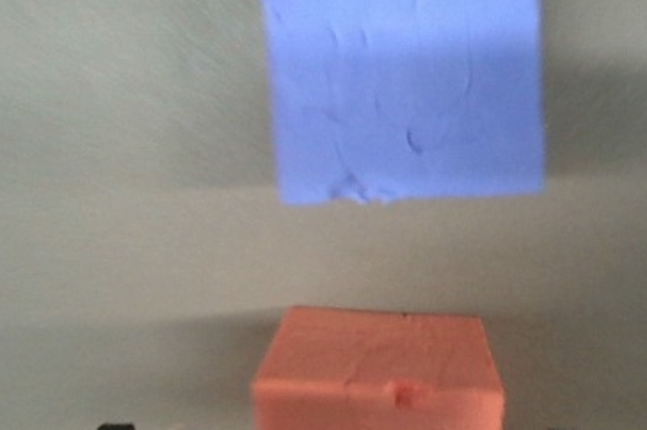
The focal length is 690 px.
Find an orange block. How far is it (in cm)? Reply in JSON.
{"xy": [381, 406], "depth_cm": 17.1}
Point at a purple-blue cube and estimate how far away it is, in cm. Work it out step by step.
Position in the image: (404, 32)
Edges: (271, 73), (539, 57)
Size in the image = √((539 - 271)² + (73 - 57)²) = 268 px
Physical size ≈ 6.2 cm
Depth = focal length × physical size / size in the image = 690 × 6.2 / 268 = 16.0 cm
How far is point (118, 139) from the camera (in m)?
0.219
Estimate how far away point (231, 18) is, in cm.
21.2
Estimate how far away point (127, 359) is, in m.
0.233
